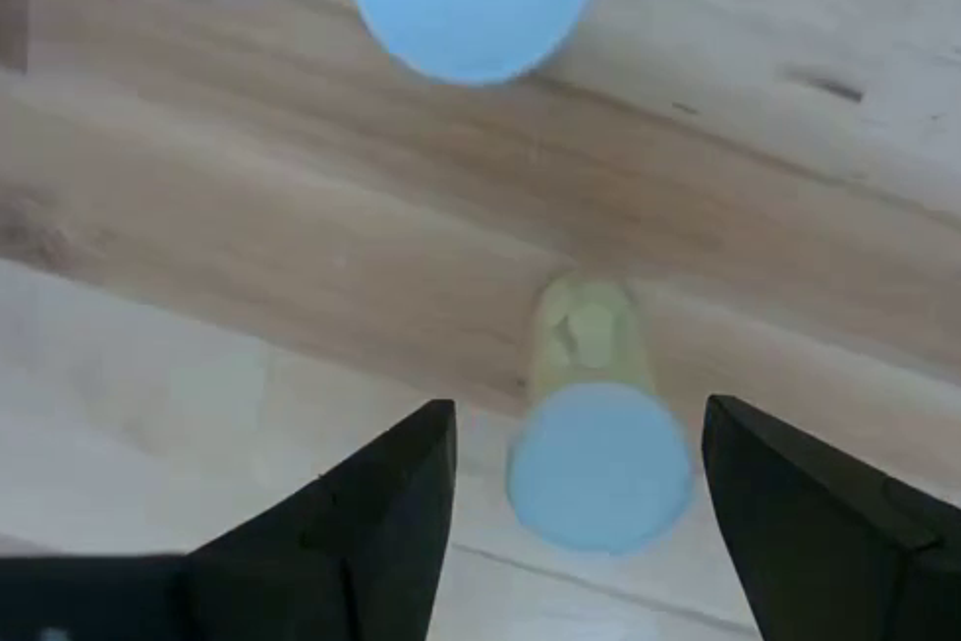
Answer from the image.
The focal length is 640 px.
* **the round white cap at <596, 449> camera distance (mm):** 84
